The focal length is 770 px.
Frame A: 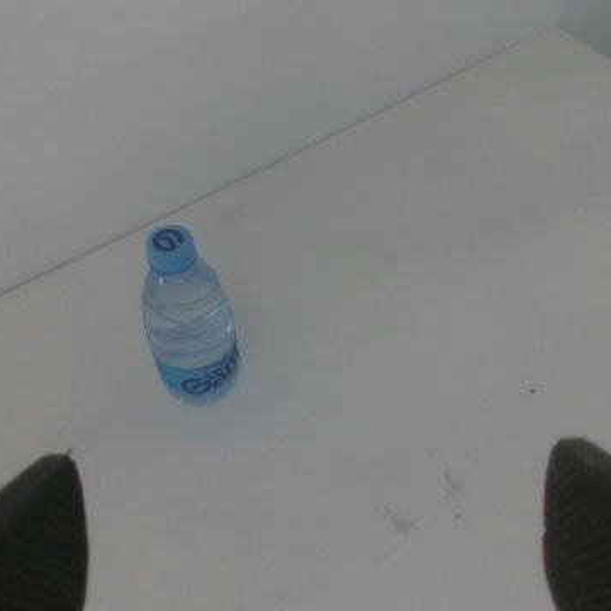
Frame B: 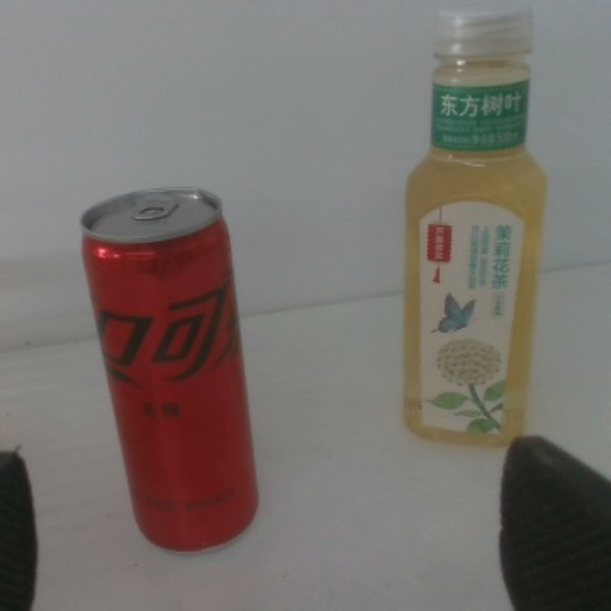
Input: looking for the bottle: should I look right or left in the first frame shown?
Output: Left
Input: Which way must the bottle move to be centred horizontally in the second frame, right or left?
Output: Left
